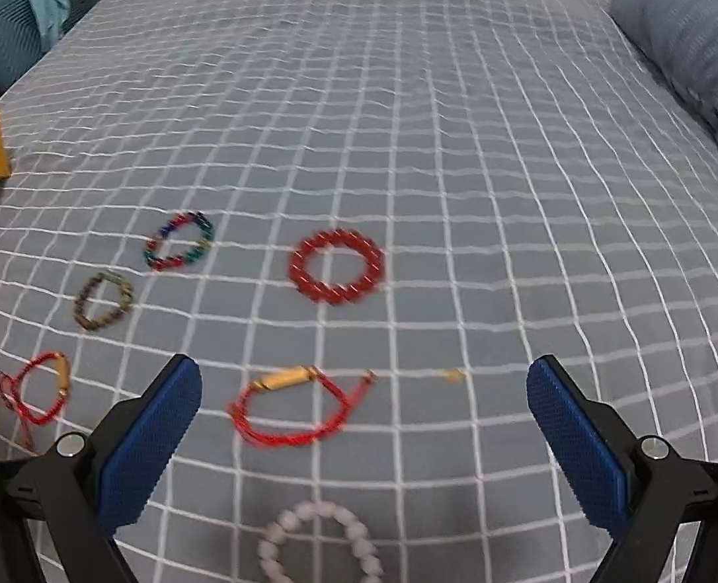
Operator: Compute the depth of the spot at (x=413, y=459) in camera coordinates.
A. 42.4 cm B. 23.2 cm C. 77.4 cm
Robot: B. 23.2 cm
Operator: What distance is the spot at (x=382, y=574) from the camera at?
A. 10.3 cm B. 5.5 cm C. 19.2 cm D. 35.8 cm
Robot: C. 19.2 cm
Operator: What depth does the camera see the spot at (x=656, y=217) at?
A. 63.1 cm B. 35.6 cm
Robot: B. 35.6 cm
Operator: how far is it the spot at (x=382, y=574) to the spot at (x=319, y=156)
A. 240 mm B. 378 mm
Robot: B. 378 mm
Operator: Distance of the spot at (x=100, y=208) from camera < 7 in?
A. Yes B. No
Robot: B. No
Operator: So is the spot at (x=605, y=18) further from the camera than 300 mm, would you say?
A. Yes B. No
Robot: A. Yes
